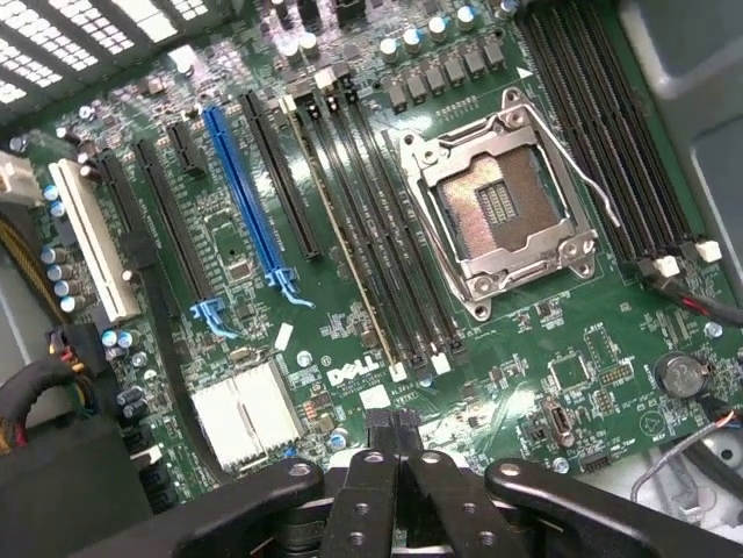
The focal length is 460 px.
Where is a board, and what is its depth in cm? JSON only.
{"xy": [569, 340], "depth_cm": 23.0}
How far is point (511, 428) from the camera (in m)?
0.232
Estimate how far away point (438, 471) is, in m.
0.105
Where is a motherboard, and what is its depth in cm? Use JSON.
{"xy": [337, 212], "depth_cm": 23.4}
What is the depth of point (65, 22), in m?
0.199
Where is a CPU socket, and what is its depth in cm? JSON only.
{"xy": [493, 197], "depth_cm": 23.0}
